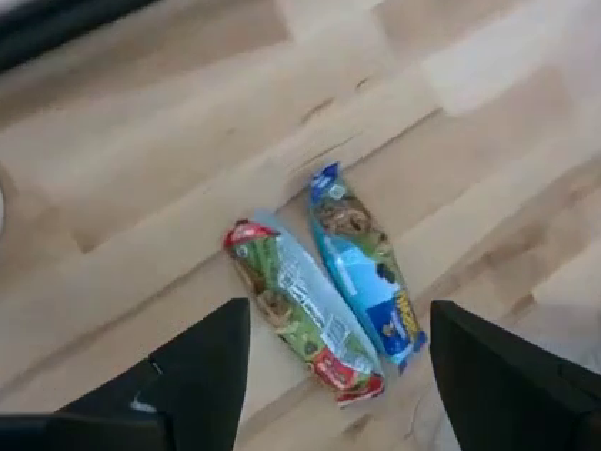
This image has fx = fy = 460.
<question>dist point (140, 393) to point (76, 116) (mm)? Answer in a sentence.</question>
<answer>The distance is about 217 mm.</answer>
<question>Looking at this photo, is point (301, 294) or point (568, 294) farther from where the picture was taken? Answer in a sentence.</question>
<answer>My answer is point (568, 294).</answer>
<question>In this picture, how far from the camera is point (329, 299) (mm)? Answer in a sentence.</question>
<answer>I'd estimate 262 mm.</answer>
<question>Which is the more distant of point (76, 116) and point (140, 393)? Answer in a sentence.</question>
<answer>The more distant is point (76, 116).</answer>
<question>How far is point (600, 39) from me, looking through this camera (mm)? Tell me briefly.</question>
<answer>Looks like 333 mm.</answer>
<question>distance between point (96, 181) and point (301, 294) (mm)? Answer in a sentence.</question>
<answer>It's about 126 mm.</answer>
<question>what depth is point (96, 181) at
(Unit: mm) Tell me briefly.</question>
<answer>Maybe 245 mm.</answer>
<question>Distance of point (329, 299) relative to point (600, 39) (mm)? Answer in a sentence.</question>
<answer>That's roughly 274 mm.</answer>
